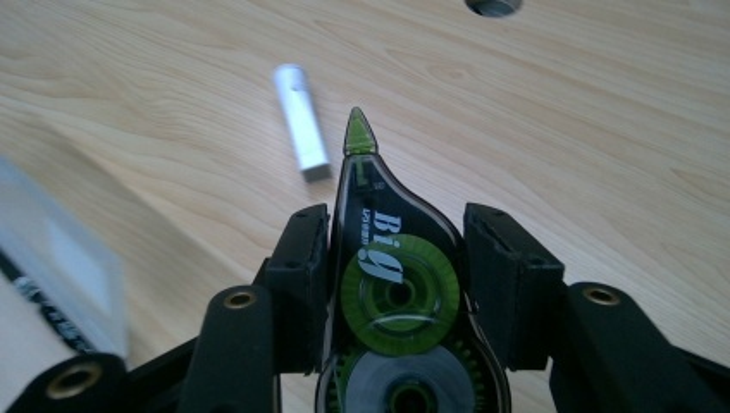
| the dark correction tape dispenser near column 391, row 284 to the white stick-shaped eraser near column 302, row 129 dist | 7.1 inches |
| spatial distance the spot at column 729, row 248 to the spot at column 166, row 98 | 15.4 inches |
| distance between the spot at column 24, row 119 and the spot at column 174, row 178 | 5.9 inches |
